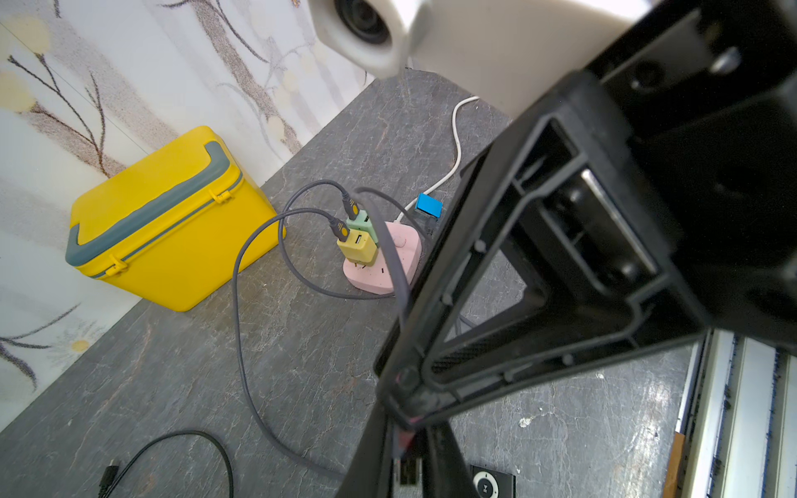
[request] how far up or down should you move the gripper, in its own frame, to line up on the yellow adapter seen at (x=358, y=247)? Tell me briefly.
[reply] Move 7.1 cm down.
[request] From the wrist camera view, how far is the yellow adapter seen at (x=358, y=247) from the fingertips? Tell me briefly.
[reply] Approximately 26.3 cm.
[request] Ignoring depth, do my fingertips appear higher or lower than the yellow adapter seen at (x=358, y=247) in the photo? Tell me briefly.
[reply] The fingertips are lower in the photo.
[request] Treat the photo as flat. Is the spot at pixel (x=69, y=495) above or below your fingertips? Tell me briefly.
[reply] In the photo, the spot at pixel (x=69, y=495) is below the fingertips.
